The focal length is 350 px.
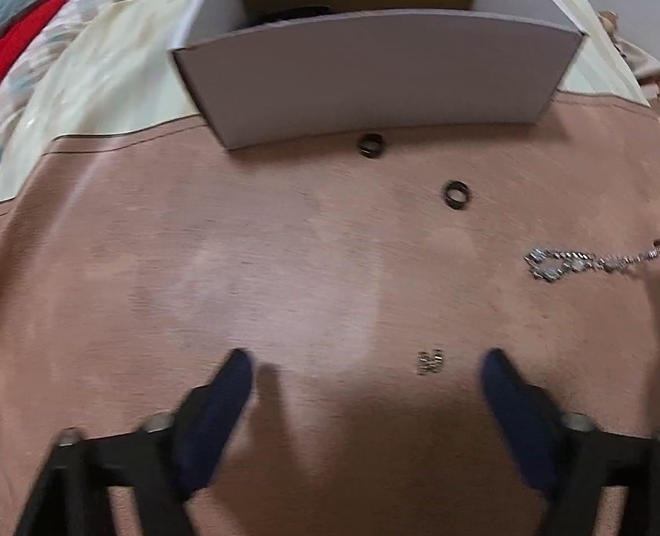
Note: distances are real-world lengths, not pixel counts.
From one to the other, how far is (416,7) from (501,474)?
0.933ft

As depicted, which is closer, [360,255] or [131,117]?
[360,255]

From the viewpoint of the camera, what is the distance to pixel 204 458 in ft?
0.238

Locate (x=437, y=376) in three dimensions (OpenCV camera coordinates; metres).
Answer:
(0.041, 0.043, 0.126)

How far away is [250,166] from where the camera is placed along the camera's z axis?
164mm

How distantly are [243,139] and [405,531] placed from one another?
19.4 cm

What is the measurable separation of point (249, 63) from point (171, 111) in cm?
9.8

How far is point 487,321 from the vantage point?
0.130 meters

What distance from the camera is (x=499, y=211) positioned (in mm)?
145

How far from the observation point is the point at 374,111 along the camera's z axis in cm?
15.1

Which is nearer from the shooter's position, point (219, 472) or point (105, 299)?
point (219, 472)

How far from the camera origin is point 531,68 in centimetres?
12.0

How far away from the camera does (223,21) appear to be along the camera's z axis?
0.146 metres

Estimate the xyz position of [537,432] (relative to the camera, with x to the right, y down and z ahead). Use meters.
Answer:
(0.050, 0.041, 0.067)

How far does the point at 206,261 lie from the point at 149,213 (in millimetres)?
48

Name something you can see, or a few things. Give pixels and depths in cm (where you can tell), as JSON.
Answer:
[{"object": "small silver earring", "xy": [431, 361], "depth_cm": 12.8}, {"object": "white box", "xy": [381, 74], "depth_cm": 12.8}, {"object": "silver chain bracelet", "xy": [583, 263]}]

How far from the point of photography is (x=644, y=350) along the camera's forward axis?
115 mm

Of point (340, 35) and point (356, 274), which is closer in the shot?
point (340, 35)
